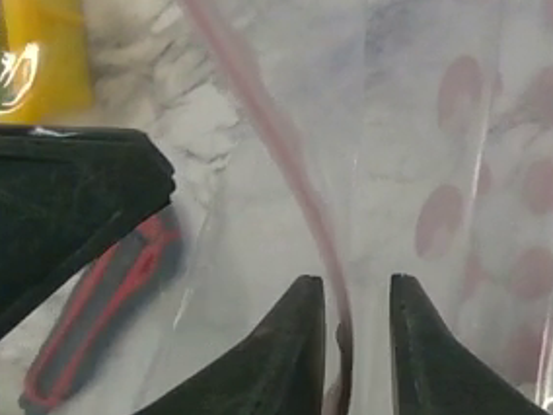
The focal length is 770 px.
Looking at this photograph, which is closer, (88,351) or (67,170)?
(67,170)

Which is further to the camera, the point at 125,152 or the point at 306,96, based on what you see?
the point at 306,96

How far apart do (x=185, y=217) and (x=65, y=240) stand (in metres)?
0.270

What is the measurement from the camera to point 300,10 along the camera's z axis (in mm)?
391

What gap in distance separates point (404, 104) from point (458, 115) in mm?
28

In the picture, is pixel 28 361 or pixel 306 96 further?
pixel 28 361

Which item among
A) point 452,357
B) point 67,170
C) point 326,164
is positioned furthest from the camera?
point 326,164

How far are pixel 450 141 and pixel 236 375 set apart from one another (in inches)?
10.92

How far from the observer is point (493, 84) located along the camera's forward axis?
13.56 inches

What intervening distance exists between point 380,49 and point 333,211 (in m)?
0.084

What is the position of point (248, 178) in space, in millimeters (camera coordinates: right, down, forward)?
(-14, -16, 411)

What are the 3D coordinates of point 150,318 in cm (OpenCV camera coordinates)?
(-6.9, 6.2, 44.6)

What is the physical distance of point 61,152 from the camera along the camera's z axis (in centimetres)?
16.1

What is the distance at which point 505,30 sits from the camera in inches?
13.40

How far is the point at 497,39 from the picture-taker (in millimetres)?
343

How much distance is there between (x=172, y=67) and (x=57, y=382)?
19.3cm

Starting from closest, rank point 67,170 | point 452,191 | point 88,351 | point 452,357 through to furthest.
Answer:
point 452,357 → point 67,170 → point 452,191 → point 88,351

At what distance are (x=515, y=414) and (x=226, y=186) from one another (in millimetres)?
343

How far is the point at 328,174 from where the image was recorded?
38.8 centimetres

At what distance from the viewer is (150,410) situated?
8.9cm

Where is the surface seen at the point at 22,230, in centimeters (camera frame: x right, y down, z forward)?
(-4.9, 0.5, 16.0)

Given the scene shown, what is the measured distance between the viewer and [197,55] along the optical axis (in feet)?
1.385

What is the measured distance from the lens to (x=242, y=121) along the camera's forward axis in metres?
0.412
